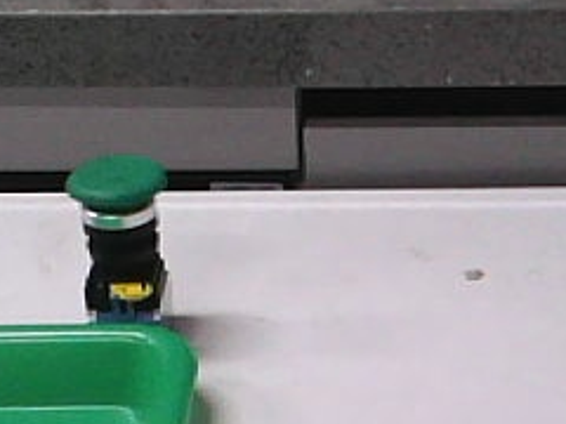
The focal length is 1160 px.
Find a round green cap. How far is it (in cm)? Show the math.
Position in the image: (121, 182)
Edge pixels: (67, 184), (163, 184)
Size in the image = 163 − 67 = 96 px
Physical size ≈ 3.6 cm
Depth = focal length × physical size ÷ size in the image = 1160 × 3.6 ÷ 96 = 43.5 cm
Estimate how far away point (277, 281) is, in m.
0.524
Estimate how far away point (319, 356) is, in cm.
46.9
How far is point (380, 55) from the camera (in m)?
0.565
